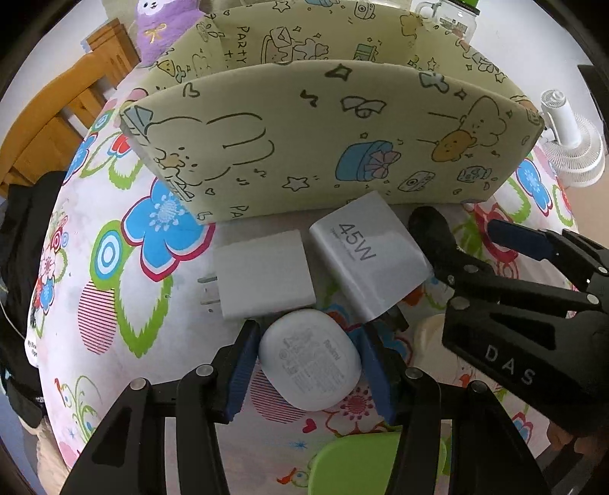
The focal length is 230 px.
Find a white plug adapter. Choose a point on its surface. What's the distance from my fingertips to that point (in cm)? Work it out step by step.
Where the fingertips would meet: at (306, 326), depth ≈ 13.1 cm
White plug adapter: at (377, 263), depth ≈ 10.8 cm
Ahead = object depth − fingertip depth = 10.8 − 13.1 = -2.3 cm
Right of the fingertips ≈ 3.4 cm
Down from the fingertips ≈ -3.6 cm
Total distance = √(ahead² + right² + down²) = √((-2.3)² + 3.4² + (-3.6)²) = 5.5 cm
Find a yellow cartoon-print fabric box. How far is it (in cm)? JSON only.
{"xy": [288, 105], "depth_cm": 6.1}
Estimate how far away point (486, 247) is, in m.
0.140
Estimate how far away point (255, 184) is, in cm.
10.1
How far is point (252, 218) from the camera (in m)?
0.141
